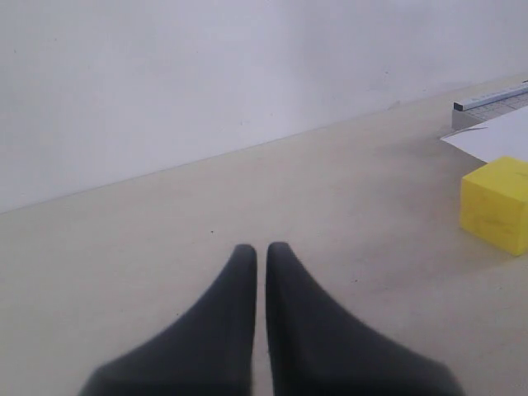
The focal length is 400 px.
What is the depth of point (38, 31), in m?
0.550
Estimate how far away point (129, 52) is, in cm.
58.7
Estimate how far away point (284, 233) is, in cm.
45.9
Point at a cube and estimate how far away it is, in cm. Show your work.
Pixel: (497, 204)
Edges: (493, 160), (493, 245)
Apparent size = 245 − 160 = 85 px
Actual size ≈ 8.2 cm
Distance from the camera = focal length × actual size ÷ apparent size = 400 × 8.2 ÷ 85 = 38.6 cm
